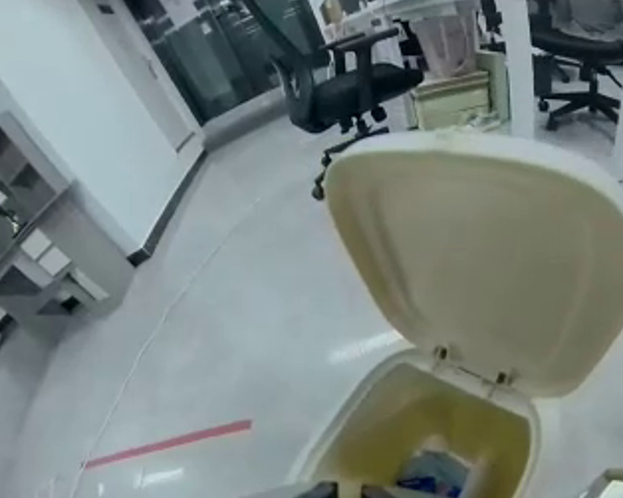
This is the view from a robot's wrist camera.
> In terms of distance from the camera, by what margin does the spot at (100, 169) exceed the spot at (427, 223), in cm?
I'd say 178.4 cm.
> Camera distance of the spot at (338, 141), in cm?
The depth is 217.3 cm.
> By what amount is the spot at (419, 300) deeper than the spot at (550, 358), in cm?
It's 7.6 cm farther away.
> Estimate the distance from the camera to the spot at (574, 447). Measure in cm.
It's 37.8 cm away.
